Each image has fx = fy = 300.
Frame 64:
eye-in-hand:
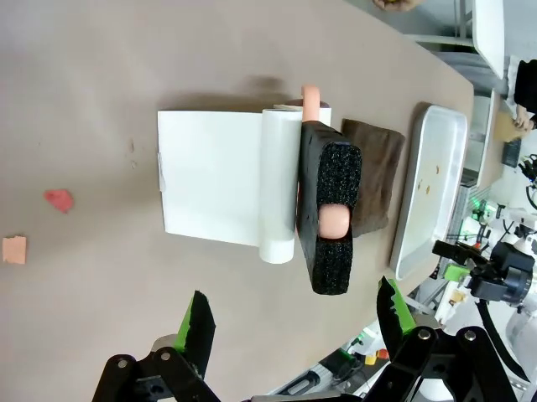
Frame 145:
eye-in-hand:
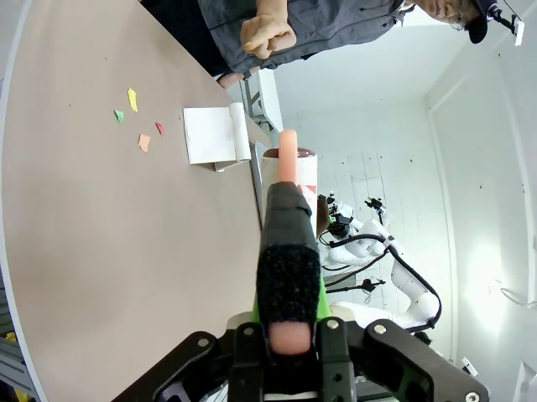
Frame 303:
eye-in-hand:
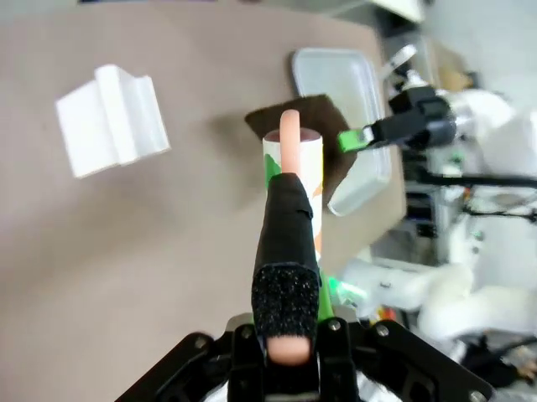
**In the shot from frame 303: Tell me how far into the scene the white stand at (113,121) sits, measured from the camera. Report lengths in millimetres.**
279 mm

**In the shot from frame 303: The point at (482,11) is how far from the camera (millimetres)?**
2202 mm

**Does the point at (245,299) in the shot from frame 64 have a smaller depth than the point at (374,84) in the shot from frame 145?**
yes

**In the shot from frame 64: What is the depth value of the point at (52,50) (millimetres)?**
142 mm

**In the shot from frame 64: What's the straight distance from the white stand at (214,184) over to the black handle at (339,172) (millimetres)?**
115 mm

